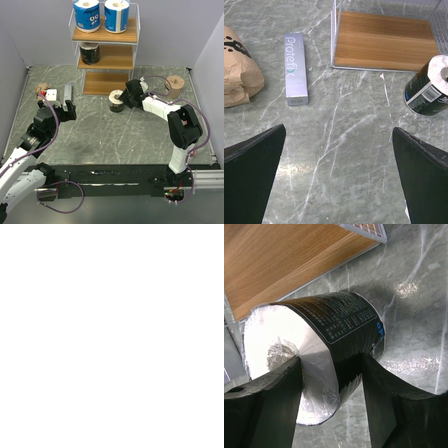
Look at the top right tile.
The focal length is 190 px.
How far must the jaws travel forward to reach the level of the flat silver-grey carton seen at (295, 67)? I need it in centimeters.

24.0 cm along the approach axis.

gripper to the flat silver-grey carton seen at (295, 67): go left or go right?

Going by the photo, left.

